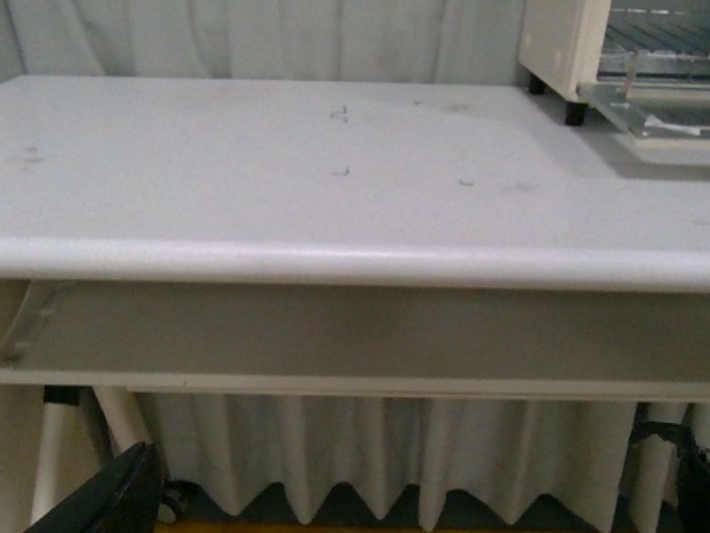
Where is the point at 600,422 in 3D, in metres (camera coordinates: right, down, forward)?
(0.340, 0.215, 0.868)

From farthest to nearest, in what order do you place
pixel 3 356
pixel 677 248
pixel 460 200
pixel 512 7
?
pixel 512 7, pixel 3 356, pixel 460 200, pixel 677 248

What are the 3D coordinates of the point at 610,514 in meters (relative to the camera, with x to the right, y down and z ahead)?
(0.369, 0.358, 0.895)

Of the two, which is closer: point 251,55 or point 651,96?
point 651,96

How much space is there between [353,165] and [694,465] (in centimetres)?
43.2

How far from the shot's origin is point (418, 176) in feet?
1.60

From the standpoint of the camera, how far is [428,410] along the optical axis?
89.0cm

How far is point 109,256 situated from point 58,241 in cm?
3.4

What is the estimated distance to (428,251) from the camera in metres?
0.37

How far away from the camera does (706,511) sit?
8.9cm

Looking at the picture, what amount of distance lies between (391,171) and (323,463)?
0.57 m

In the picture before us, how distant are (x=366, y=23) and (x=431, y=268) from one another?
0.44 metres

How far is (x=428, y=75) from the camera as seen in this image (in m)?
0.74

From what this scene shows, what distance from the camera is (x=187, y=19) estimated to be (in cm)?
71.9

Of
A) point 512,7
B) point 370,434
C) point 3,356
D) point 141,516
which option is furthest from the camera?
point 370,434

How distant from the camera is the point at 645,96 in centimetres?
49.0

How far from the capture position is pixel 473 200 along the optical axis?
44.7cm

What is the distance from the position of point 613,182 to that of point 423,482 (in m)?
0.59

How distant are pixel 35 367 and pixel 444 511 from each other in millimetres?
661

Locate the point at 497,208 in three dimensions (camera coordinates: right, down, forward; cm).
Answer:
(9.6, -3.9, 43.4)

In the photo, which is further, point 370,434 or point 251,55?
point 370,434

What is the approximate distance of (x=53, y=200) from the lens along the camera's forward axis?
0.43 m

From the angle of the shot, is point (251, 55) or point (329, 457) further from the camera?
point (329, 457)
